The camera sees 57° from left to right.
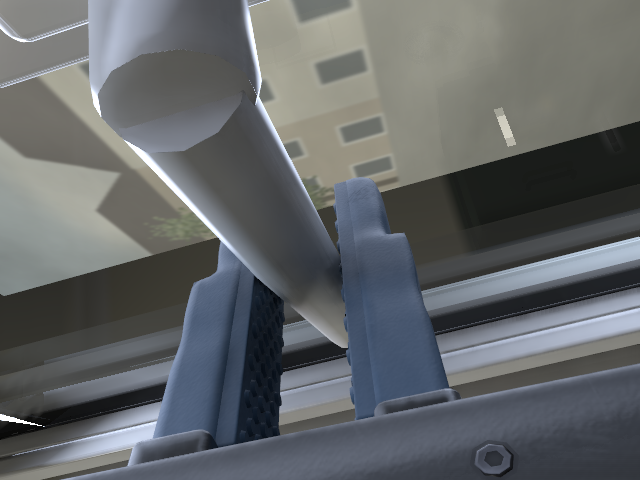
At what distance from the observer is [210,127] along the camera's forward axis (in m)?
0.071

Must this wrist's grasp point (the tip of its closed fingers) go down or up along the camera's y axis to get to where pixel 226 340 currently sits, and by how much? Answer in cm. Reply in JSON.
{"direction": "down", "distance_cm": 2.2}

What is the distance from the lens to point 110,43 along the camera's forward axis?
0.217 ft

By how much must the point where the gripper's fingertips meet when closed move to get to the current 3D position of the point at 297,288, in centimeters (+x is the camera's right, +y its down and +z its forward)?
(-0.1, 1.4, -3.9)

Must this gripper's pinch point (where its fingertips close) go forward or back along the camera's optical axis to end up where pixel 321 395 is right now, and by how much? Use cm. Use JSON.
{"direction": "forward", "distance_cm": 36.7}

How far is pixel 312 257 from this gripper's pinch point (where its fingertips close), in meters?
0.046

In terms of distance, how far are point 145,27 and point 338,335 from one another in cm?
11.0

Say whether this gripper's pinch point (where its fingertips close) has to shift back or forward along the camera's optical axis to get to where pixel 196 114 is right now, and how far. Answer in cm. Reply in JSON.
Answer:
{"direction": "back", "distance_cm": 8.3}

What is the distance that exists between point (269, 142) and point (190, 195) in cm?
1.3

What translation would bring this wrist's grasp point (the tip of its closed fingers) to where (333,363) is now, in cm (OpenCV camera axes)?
(1.5, 11.5, 37.5)

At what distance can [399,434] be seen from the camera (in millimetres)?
65

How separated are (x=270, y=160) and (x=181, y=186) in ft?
0.042

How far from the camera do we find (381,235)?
0.122 m

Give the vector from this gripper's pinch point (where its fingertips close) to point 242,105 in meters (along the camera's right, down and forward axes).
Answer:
(-0.006, -0.012, -0.083)

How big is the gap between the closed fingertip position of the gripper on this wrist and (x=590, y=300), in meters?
0.421

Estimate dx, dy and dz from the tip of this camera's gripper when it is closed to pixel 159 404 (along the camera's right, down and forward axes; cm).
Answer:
(-14.7, 15.8, 39.8)

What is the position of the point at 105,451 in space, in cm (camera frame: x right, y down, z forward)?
(-19.9, 19.6, 54.7)

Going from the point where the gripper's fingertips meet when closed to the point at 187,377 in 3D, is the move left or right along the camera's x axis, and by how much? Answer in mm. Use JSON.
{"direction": "left", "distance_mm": 20}

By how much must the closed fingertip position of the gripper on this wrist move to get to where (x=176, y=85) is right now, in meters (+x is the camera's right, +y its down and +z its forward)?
(-0.014, -0.014, -0.086)

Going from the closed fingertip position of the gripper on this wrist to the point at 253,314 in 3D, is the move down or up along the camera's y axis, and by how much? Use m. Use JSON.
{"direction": "down", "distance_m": 0.019}
